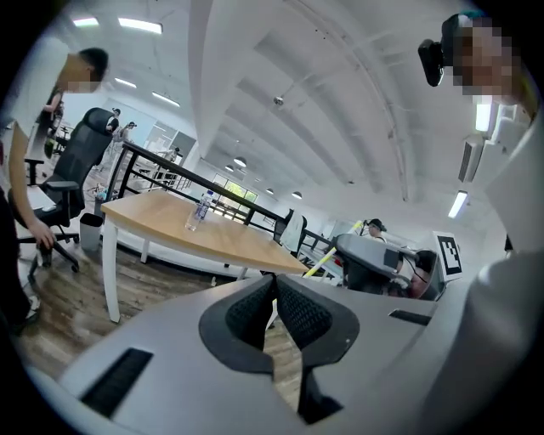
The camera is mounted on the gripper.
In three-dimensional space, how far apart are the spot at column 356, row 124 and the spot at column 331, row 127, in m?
0.75 metres
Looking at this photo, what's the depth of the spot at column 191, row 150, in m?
4.65 metres
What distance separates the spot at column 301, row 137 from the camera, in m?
4.06 metres
